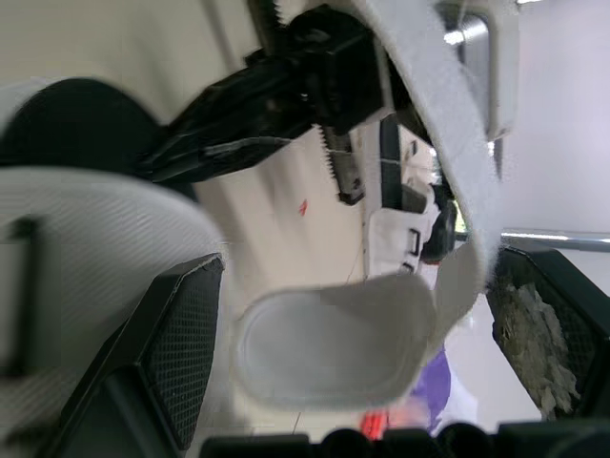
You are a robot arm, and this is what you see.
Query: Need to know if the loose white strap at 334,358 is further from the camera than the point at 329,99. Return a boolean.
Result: false
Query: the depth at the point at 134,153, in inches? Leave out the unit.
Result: 5.1
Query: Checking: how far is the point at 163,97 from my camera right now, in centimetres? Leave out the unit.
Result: 15.3
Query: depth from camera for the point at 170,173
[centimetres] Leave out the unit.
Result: 13.5
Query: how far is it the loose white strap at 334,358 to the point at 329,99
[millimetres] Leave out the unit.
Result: 95
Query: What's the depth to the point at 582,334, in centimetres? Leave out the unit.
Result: 6.1
